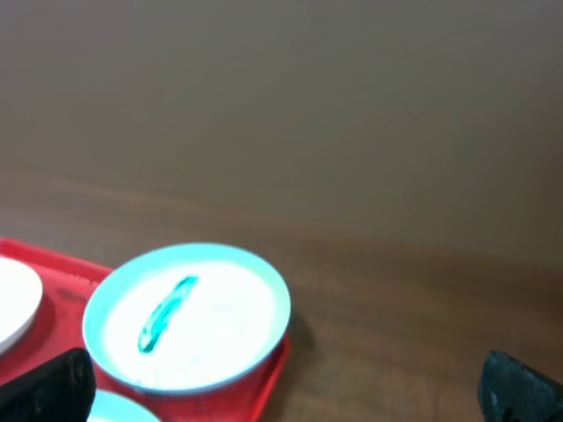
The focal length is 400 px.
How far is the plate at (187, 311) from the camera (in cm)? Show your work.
Actual size: about 17.8 cm
Edges: (83, 319), (287, 319)
Apparent size = 287 - 83 = 204 px
Distance from the camera = focal length * actual size / apparent size = 400 * 17.8 / 204 = 34.9 cm
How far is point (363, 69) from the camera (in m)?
0.540
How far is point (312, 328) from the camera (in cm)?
40.6
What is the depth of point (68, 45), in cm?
61.1
